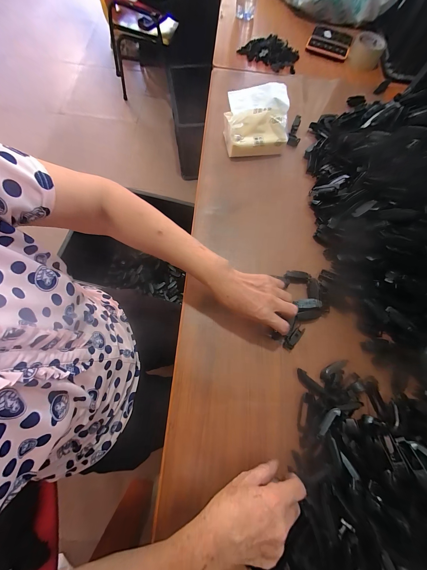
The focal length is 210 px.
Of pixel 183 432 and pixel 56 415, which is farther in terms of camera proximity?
pixel 183 432

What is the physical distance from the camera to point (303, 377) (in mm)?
355

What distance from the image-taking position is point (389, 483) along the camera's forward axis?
0.281m

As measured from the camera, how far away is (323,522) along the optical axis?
273 mm

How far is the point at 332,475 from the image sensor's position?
0.299 meters

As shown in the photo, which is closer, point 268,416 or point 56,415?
point 56,415

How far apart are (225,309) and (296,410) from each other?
7.90 inches

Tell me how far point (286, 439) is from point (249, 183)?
0.521m

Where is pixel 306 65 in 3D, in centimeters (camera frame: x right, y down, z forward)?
(30.4, -71.8, 69.3)

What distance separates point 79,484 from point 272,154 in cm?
118.5

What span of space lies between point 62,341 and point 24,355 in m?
0.048

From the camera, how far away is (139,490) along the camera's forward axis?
0.814 meters

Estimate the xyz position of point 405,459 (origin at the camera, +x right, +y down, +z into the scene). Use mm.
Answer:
(262, 237, 288)

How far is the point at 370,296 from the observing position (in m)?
0.392

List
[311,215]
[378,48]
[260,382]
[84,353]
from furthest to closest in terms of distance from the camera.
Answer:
[378,48] > [311,215] > [260,382] > [84,353]

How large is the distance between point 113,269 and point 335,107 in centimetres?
105.7

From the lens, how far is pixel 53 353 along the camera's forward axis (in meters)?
0.247

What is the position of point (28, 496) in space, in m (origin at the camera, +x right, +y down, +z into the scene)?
(-0.486, 0.555, 0.555)

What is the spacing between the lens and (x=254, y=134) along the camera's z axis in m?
0.485

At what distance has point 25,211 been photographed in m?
0.217

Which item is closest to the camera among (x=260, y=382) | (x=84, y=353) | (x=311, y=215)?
(x=84, y=353)

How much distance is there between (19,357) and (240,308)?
26.0 cm

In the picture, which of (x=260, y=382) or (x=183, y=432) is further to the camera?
(x=260, y=382)
